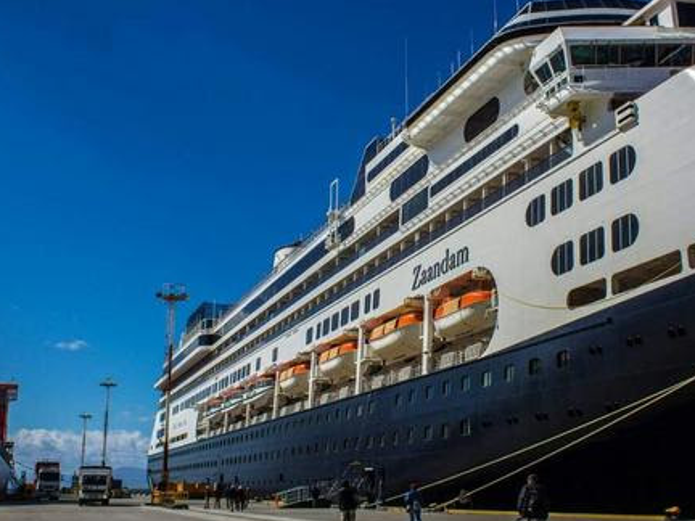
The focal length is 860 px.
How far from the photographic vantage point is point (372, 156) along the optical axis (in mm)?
42808

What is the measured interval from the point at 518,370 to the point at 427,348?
24.1 ft

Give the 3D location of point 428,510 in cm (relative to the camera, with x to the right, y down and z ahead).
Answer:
(252, 774, 2678)

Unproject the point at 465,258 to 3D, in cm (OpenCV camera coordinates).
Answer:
(380, -8, 2759)

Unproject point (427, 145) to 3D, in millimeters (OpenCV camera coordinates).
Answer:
(3188, -4603, 34368)

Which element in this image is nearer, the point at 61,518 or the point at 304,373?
the point at 61,518

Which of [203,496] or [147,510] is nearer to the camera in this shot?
[147,510]

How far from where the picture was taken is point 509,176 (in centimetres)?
2688

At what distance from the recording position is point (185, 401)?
254 ft

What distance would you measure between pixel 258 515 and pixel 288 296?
24.0 metres

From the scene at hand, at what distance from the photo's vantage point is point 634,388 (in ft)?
59.5

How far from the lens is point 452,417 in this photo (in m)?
25.3

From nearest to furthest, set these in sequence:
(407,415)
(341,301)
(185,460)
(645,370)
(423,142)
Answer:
(645,370) → (407,415) → (423,142) → (341,301) → (185,460)

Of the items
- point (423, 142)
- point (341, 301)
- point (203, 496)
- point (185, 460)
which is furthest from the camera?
point (185, 460)

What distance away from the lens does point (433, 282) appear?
30.0 metres

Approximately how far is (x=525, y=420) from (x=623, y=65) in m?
9.77

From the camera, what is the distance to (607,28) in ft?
76.3

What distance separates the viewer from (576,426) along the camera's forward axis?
19655 millimetres

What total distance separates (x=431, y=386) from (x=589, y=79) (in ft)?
34.9

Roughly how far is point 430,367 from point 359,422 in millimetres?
5347

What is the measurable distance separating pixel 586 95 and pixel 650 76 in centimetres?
186

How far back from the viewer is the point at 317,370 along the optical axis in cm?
4160
